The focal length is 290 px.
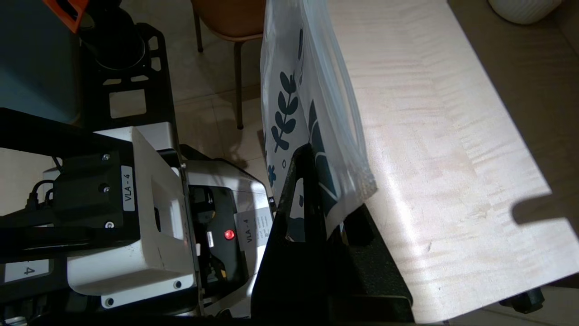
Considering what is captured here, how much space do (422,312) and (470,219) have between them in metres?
0.113

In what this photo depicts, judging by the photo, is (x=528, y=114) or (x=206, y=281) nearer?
(x=528, y=114)

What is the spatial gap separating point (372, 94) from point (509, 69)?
19.8 centimetres

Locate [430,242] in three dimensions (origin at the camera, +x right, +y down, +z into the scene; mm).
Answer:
(147, 83, 307)

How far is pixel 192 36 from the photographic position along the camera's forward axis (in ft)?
4.392

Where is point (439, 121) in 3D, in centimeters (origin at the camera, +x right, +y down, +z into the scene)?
(18.0, -5.0, 35.4)

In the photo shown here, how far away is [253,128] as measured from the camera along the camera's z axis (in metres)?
1.193

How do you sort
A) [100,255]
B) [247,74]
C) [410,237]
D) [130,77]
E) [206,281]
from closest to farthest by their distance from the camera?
1. [100,255]
2. [410,237]
3. [130,77]
4. [206,281]
5. [247,74]

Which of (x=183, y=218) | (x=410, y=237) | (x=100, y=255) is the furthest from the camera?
(x=183, y=218)

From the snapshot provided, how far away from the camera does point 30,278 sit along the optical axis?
0.399 metres

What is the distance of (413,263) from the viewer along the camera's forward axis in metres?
0.301

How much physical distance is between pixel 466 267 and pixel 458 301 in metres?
0.034

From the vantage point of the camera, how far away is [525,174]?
1.115 ft

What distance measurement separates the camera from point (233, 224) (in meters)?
0.788

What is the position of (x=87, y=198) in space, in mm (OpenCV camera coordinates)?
(-162, 29, 232)

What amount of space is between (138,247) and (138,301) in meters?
0.252

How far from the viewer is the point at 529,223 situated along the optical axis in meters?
0.321

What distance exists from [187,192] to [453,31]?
48.7 cm

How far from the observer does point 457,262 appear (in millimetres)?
302

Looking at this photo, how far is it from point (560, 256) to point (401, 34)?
31.7cm

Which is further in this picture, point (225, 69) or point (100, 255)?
point (225, 69)

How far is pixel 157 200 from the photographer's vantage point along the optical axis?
0.391 metres
